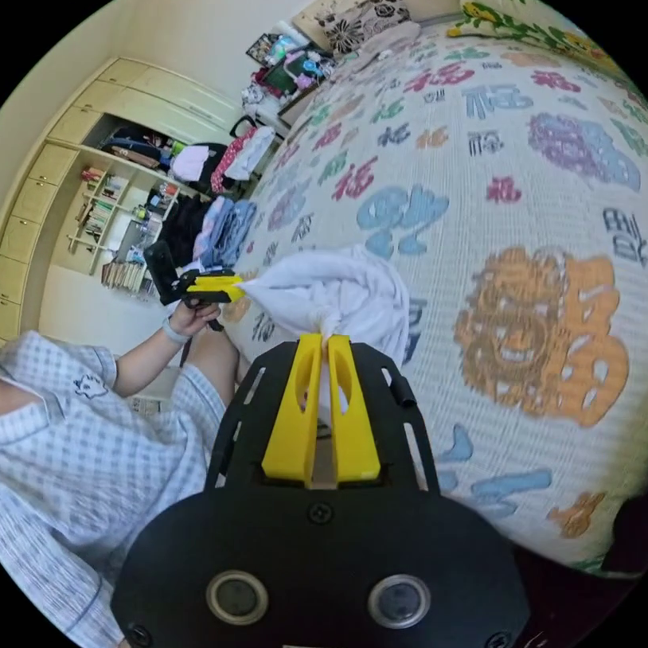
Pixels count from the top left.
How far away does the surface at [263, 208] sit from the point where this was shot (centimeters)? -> 69.3
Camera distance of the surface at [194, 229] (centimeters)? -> 63.5
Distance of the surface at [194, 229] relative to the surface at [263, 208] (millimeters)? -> 242
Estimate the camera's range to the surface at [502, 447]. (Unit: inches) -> 5.1
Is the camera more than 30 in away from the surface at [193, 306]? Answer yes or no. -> No.
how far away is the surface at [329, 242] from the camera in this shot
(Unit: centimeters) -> 37.1
